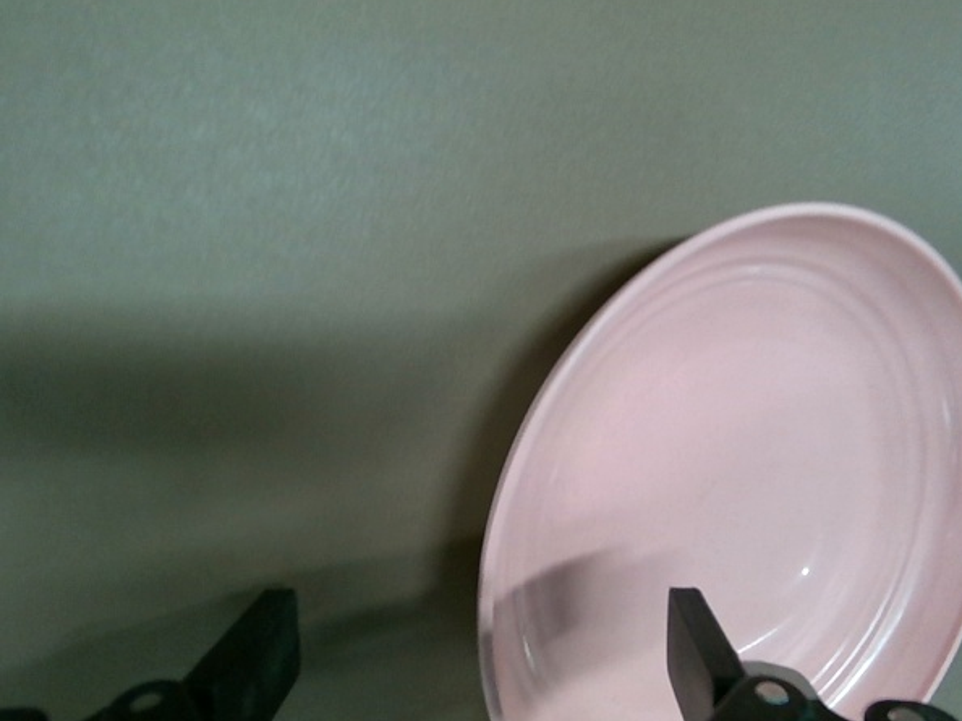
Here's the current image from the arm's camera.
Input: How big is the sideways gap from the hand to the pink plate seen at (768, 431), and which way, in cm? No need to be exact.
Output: Right: 9 centimeters
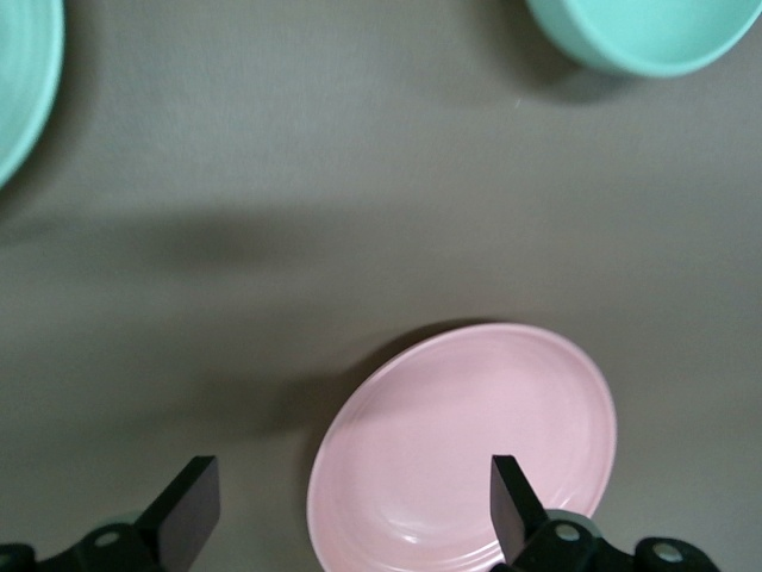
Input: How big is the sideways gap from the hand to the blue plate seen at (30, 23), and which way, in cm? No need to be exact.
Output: Left: 13 centimeters
